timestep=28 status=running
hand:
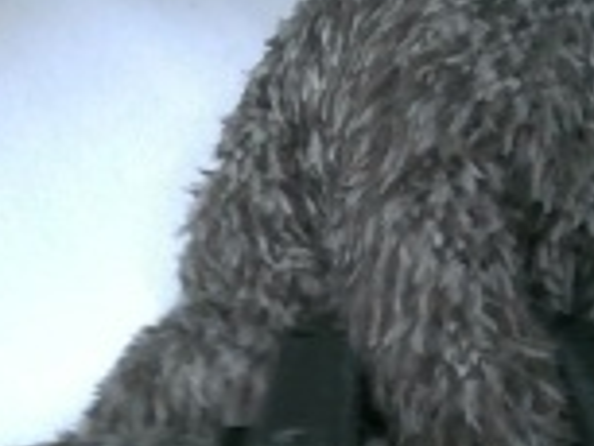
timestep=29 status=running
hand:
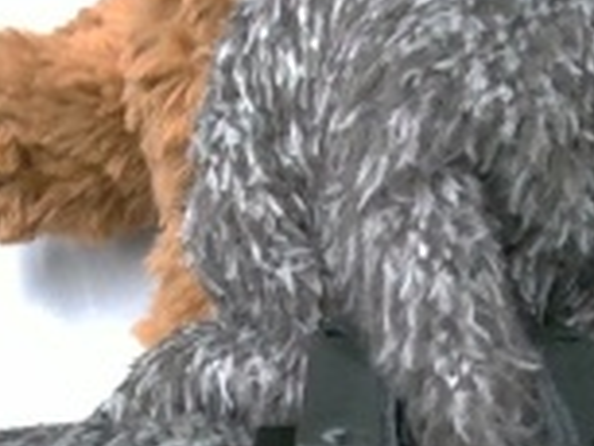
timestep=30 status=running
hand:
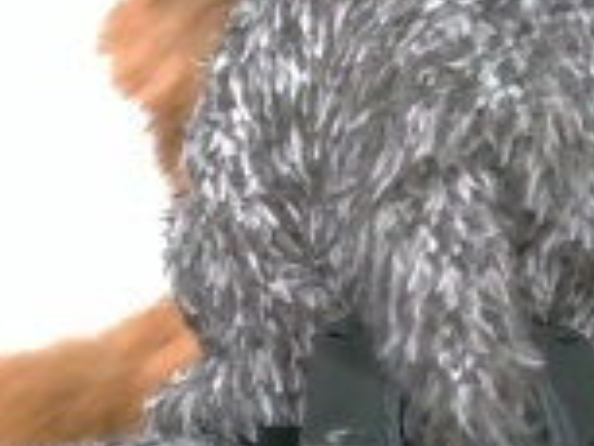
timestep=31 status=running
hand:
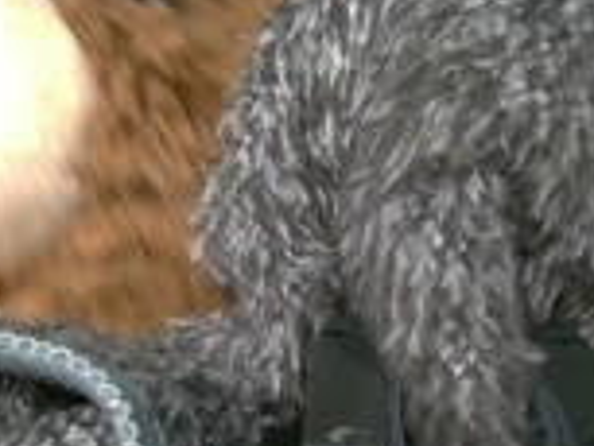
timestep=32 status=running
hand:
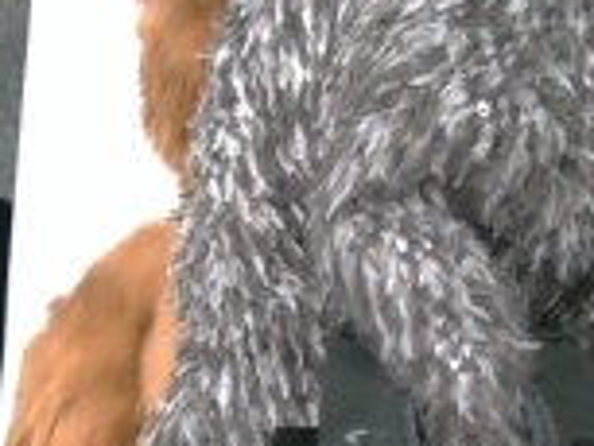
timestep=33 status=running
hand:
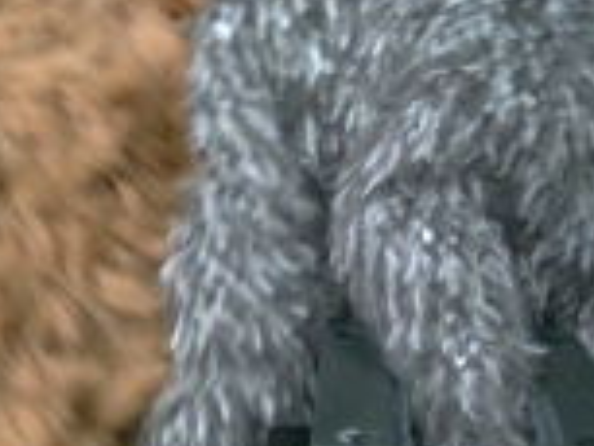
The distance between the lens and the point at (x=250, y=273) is 9.3 cm.
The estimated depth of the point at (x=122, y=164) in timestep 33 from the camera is 10.6 cm.
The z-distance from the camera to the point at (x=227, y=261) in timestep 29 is 11.3 cm.
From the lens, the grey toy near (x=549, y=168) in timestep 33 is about 9.2 cm away.
